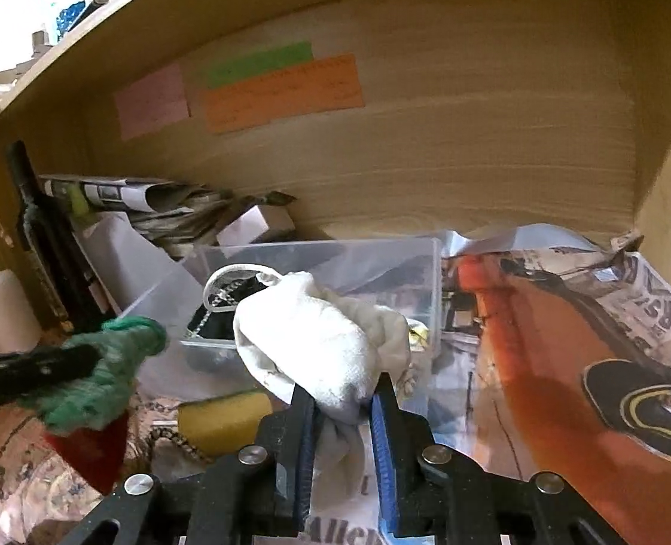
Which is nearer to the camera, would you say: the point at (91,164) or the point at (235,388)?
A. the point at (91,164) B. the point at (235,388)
B
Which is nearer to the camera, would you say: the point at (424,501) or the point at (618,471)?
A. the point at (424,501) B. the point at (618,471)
A
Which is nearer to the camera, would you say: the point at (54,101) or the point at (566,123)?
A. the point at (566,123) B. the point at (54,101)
A
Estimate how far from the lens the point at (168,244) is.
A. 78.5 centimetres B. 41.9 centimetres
B
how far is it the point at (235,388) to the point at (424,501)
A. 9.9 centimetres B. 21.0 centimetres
B
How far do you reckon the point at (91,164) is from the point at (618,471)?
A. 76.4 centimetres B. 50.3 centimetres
A
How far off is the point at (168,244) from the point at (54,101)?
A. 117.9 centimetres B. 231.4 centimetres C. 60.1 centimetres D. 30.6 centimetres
D
